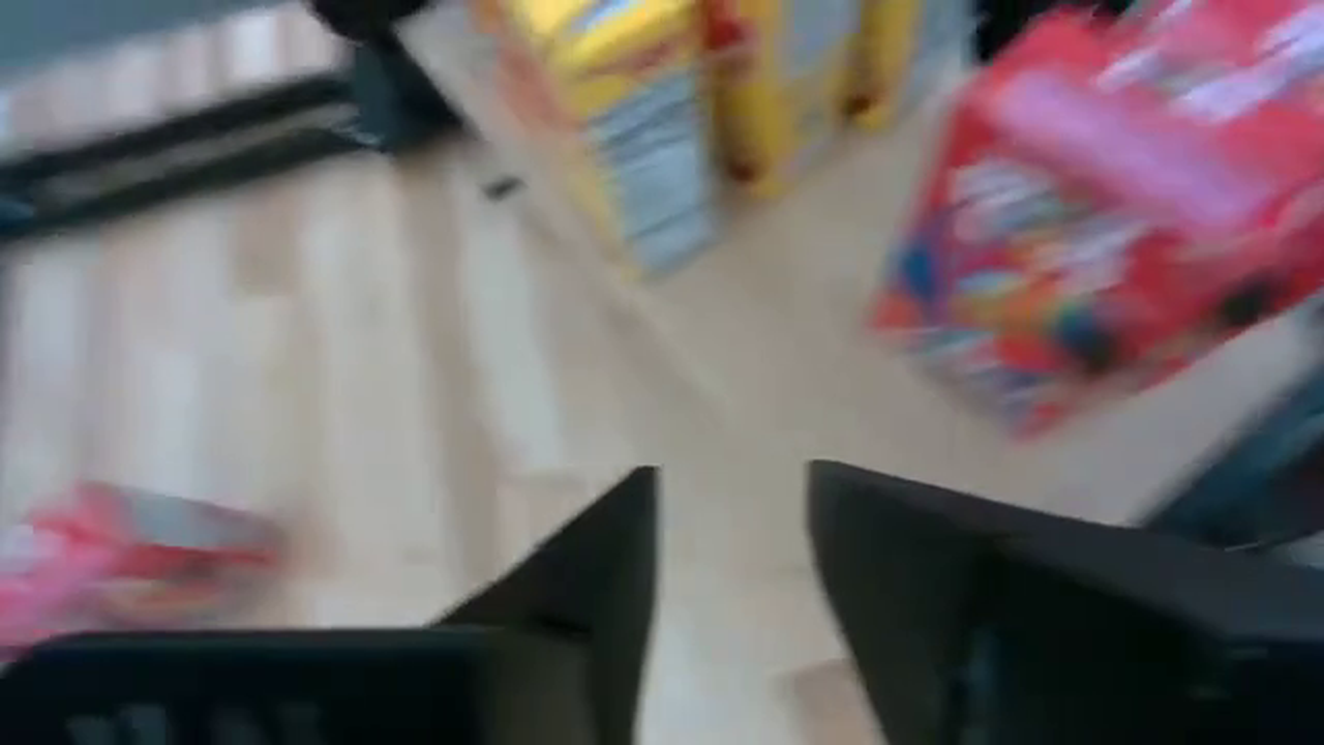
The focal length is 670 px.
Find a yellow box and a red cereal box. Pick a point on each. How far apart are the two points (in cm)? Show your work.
Yellow box: at (778, 40), depth ~ 21.7 cm
Red cereal box: at (1109, 241), depth ~ 16.0 cm
Gap across the image ~ 10.4 cm
Depth gap = 21.7 - 16.0 = 5.7 cm
Total distance = sqrt(gap across the image**2 + depth gap**2) = sqrt(10.4**2 + 5.7**2) = 11.9 cm
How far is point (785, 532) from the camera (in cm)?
41.0
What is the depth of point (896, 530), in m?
0.075
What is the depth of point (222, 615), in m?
0.409
